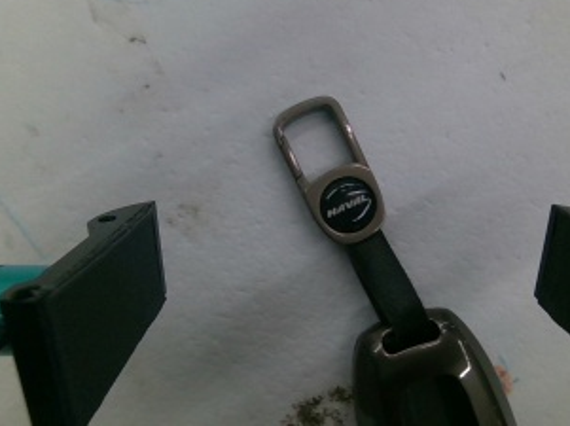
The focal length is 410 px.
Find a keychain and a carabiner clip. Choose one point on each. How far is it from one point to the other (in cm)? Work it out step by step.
Keychain: pixel (427, 383), depth ~ 10.8 cm
Carabiner clip: pixel (343, 194), depth ~ 11.6 cm
Difference in the image plane ~ 5.4 cm
Depth difference = 11.6 - 10.8 = 0.8 cm
Total distance = sqrt(difference in the image plane**2 + depth difference**2) = sqrt(5.4**2 + 0.8**2) = 5.5 cm
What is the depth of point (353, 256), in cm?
11.8
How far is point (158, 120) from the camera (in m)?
0.124
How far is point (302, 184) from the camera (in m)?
0.119
